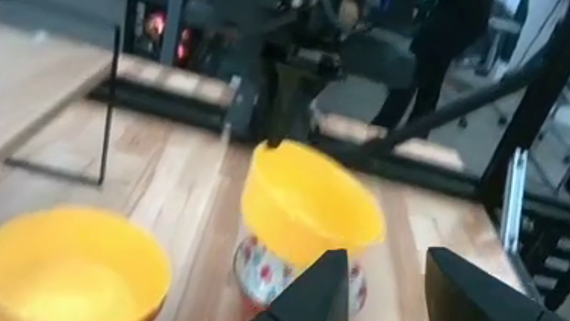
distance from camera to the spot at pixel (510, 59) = 347.9 cm
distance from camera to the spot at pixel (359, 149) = 73.6 cm
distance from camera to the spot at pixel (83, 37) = 306.6 cm
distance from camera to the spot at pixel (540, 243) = 77.0 cm
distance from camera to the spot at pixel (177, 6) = 225.8 cm
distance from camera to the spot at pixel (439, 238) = 64.1 cm
